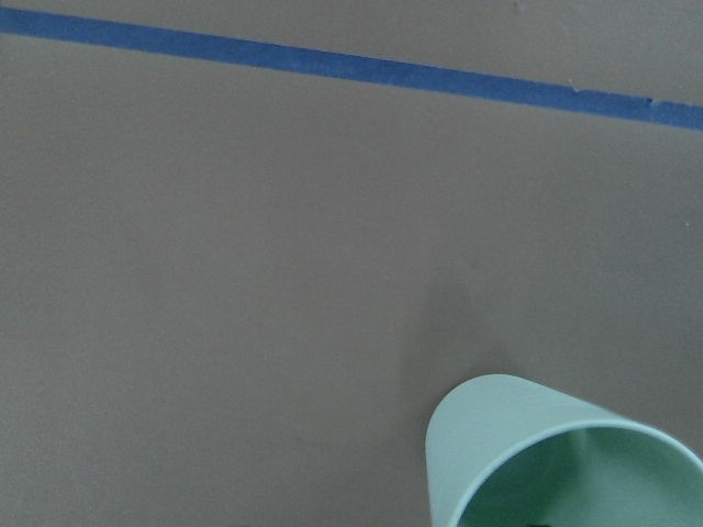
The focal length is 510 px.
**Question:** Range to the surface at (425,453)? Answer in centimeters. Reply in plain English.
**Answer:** The surface at (425,453) lies at roughly 21.7 centimeters from the camera.

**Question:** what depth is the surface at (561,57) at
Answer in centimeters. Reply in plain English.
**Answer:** In this image, the depth of the surface at (561,57) is roughly 20.8 centimeters.

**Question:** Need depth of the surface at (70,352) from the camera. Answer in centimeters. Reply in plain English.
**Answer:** The surface at (70,352) has a depth from the camera of 21.1 centimeters.

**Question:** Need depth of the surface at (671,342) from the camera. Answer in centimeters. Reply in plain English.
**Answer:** Looking through the camera, the surface at (671,342) is about 21.6 centimeters away.

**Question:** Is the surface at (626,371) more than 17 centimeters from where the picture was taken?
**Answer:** yes

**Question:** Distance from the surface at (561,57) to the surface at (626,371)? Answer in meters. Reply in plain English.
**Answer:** The estimated distance from the surface at (561,57) to the surface at (626,371) is 0.134 meters.

